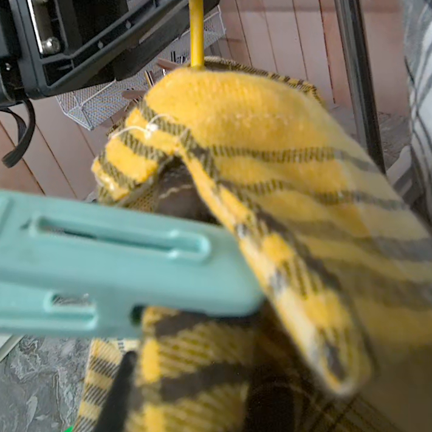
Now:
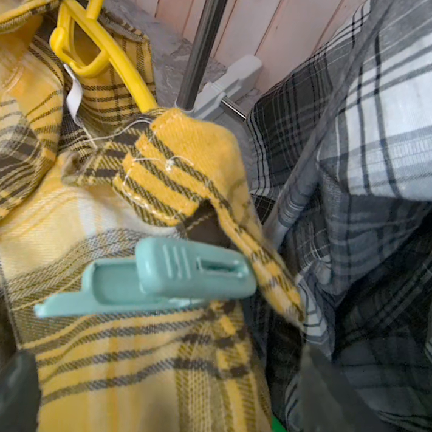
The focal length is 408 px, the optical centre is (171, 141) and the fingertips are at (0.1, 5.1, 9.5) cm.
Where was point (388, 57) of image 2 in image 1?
[415, 74]
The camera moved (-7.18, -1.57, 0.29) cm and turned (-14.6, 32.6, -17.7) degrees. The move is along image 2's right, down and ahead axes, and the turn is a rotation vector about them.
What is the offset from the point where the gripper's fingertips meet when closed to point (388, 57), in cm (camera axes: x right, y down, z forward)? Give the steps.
In image 1: (415, 74)
Lens distortion: small
Without the rotation = (415, 74) rotated by (14.6, -32.6, 17.7) degrees = (189, 17)
Disparity in x = 189 - 388 = -199 px
Pixels from centre = 189 - 171 = 18 px
Depth = (focal length · move right - pixels from centre · move ahead) / disparity = (408 · (-7.18) - 18 · 0.29) / (-199) = (-2929.44 - 5.22) / (-199) = -2934.66 / (-199) = 14.7 cm
Right of the camera ≈ 7.8 cm
Down from the camera ≈ -2.8 cm
From the fingertips = (right, down, depth) - fingertips = (7.8, -2.8, 14.7) - (0.1, 5.1, 9.5) = (7.7, -7.9, 5.2) cm
Is that point where the fingertips would close? no
